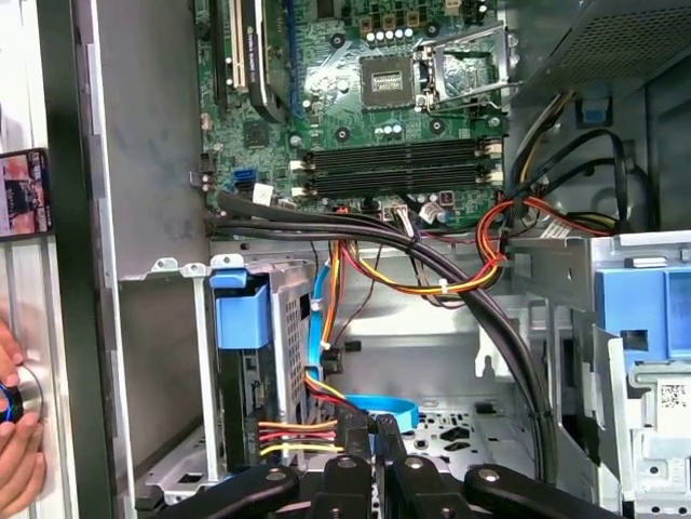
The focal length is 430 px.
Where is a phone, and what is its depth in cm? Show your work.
Location: (25, 194)
Opposite edges: (20, 152), (26, 236)
Size in the image = sqrt((26 - 20)^2 + (236 - 152)^2) = 84 px
True size: about 7.7 cm
Distance = focal length * true size / size in the image = 430 * 7.7 / 84 = 39.4 cm
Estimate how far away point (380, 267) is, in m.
0.364
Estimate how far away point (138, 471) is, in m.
0.237
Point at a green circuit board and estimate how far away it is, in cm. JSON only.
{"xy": [343, 76], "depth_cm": 34.2}
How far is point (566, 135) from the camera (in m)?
0.328
